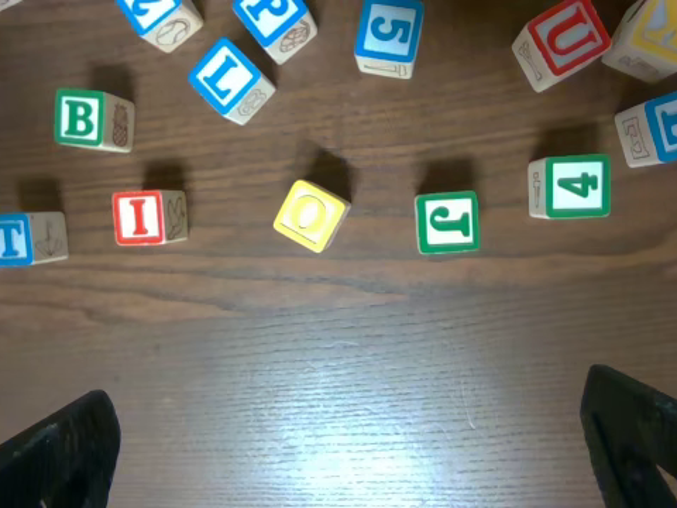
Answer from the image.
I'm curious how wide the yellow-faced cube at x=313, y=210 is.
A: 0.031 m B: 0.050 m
A
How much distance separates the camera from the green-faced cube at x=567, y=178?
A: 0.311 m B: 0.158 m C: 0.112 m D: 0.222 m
D
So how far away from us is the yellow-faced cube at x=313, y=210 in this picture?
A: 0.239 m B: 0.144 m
A
